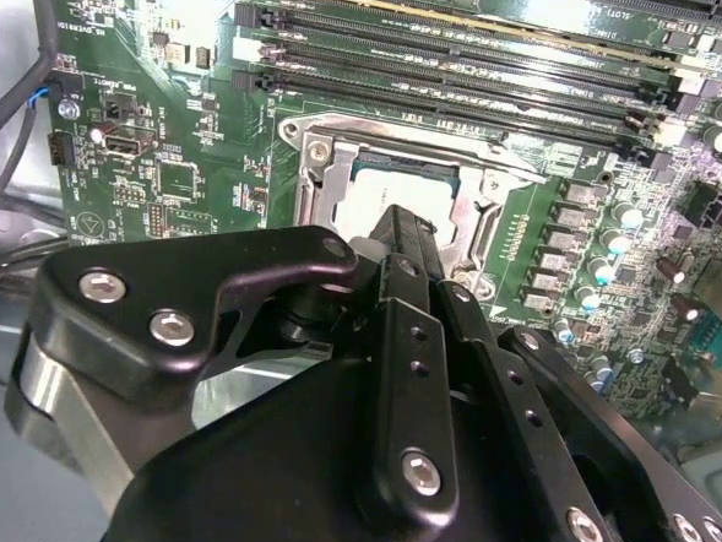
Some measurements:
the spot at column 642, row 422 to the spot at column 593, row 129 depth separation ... 3.0 inches.
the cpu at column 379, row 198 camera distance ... 7.7 inches.
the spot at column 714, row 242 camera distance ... 8.0 inches.
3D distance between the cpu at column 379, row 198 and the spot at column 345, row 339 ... 3.8 inches.
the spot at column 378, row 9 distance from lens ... 6.5 inches.
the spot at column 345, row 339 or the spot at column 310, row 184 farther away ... The spot at column 310, row 184.
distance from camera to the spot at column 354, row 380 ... 3.3 inches.
